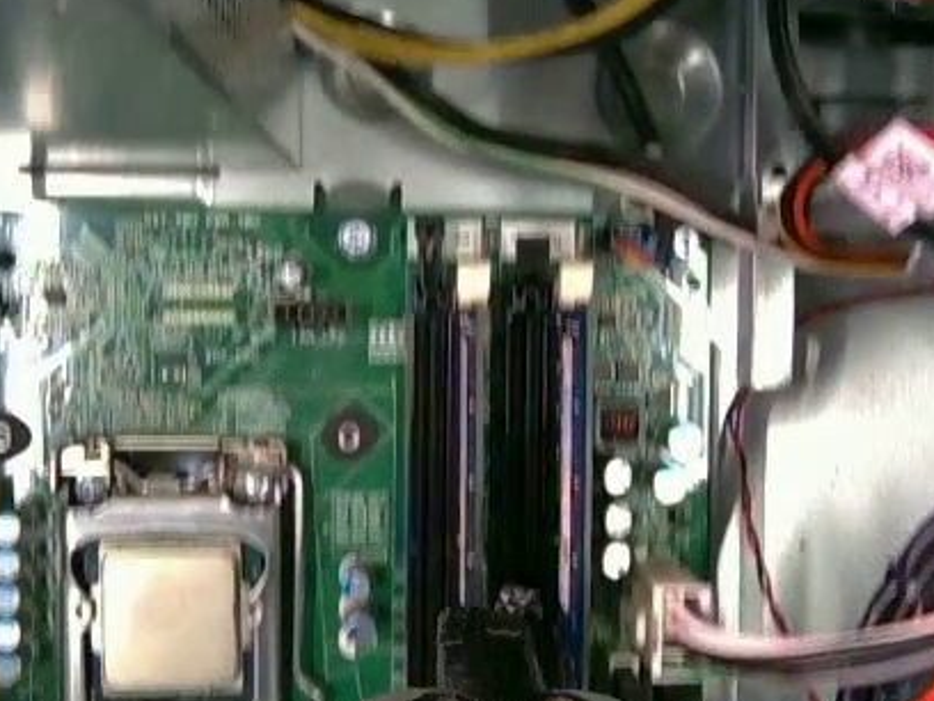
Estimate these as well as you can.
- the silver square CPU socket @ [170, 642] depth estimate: 19.3 cm
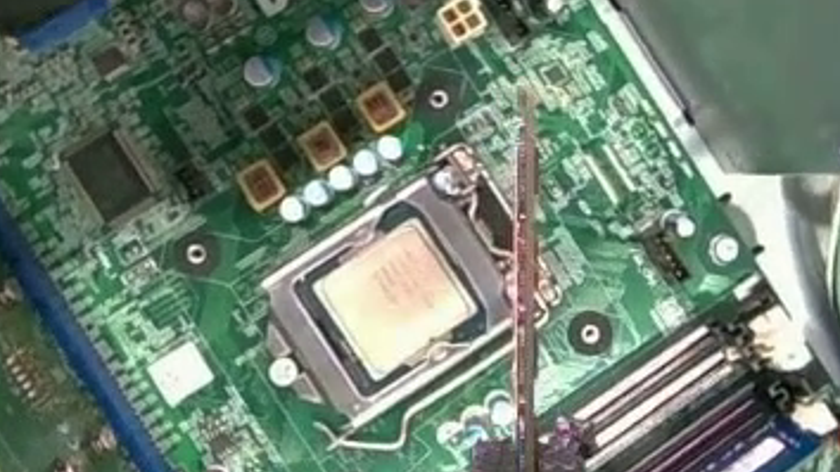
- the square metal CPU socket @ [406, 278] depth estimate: 24.4 cm
